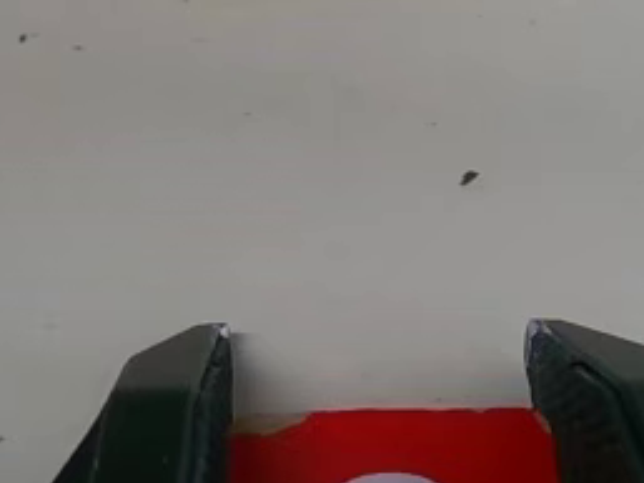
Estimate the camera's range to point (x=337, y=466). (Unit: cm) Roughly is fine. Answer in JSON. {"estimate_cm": 9}
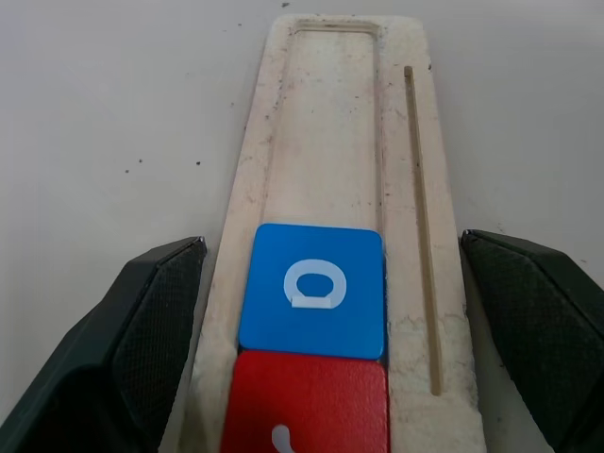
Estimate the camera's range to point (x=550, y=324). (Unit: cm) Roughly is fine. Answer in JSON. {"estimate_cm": 7}
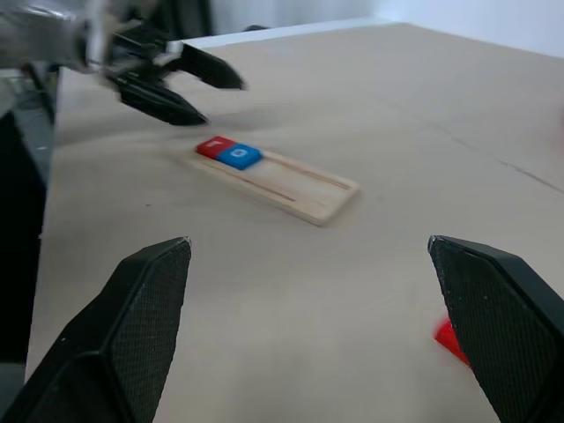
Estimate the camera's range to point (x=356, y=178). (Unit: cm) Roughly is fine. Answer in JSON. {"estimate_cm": 29}
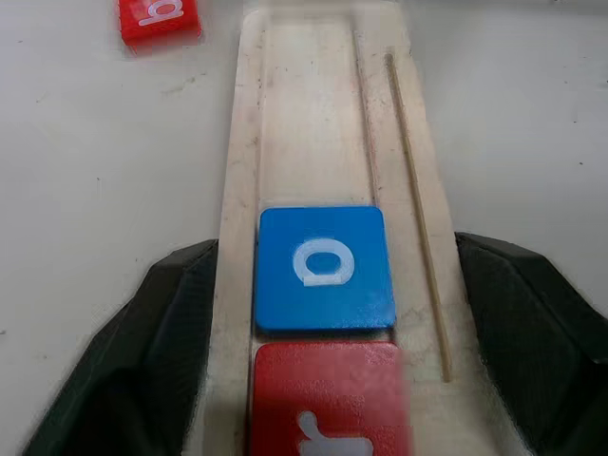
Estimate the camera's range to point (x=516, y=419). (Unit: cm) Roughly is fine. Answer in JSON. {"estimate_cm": 7}
